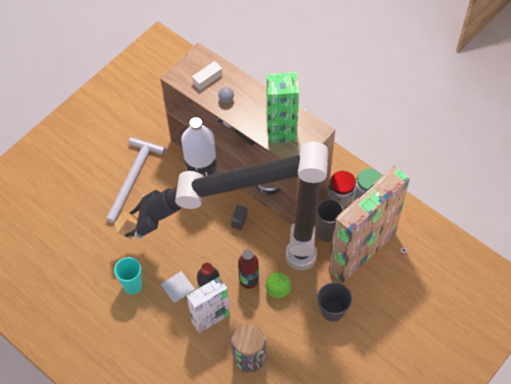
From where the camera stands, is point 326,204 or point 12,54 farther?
point 12,54

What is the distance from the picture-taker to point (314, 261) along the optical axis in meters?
2.550

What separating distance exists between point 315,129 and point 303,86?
1.378 metres

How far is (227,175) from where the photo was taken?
224.0 centimetres

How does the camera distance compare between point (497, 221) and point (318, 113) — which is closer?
point (497, 221)

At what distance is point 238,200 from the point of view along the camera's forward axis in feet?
8.761

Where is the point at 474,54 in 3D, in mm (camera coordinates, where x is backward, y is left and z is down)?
(-3843, -912, -573)

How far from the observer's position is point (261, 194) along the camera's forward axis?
8.769 ft

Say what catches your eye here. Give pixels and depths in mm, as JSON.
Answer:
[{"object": "cup", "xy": [129, 274], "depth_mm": 2529}, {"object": "bottle", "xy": [248, 270], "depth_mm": 2433}]

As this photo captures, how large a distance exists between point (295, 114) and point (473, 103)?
64.17 inches

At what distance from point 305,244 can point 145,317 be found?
0.475 m

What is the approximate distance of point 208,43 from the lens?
3.890 meters

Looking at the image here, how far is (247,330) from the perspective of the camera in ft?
7.641

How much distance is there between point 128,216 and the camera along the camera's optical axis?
249.2cm

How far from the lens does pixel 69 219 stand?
264.6 centimetres

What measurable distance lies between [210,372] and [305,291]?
0.341m

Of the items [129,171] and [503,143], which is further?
[503,143]

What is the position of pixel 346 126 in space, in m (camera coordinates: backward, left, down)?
(-3.669, -0.363, -0.259)
